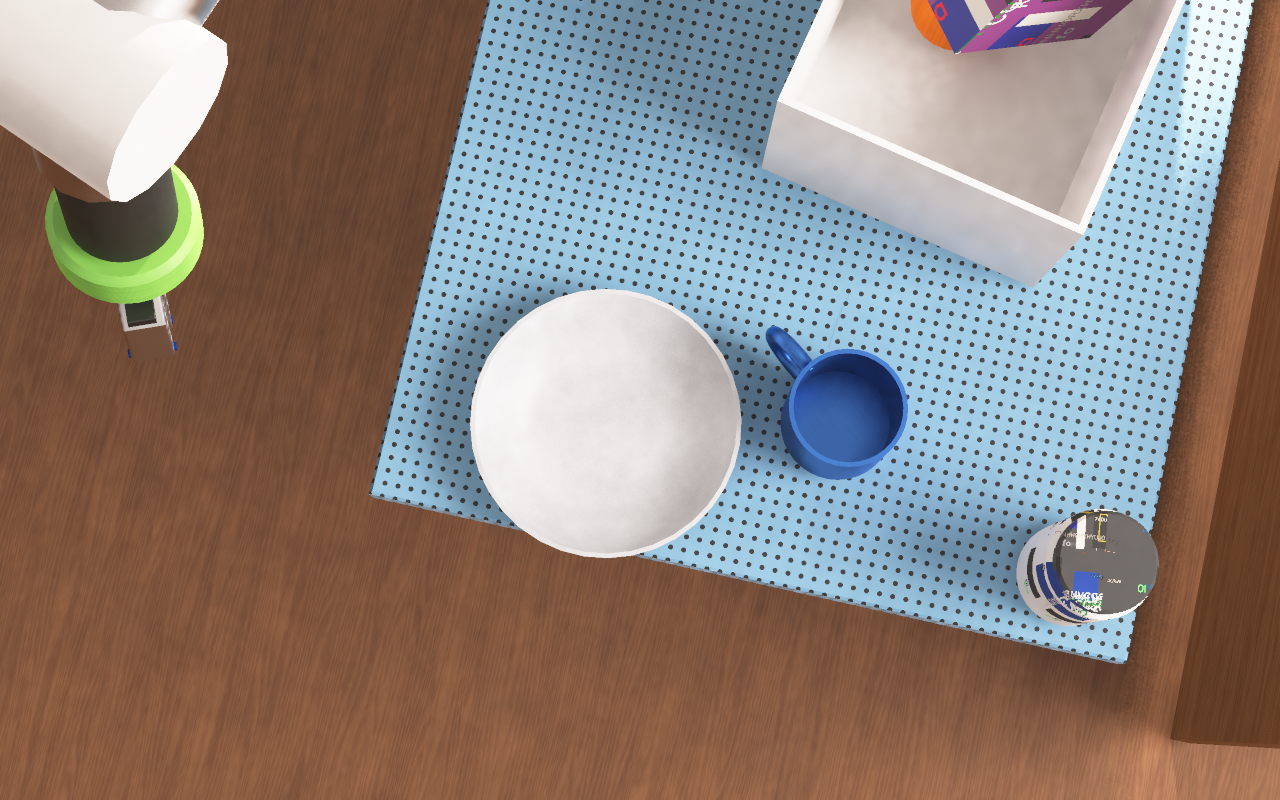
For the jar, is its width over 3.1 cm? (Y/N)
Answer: Y
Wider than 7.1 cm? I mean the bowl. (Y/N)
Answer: Y
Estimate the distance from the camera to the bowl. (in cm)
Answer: 150 cm
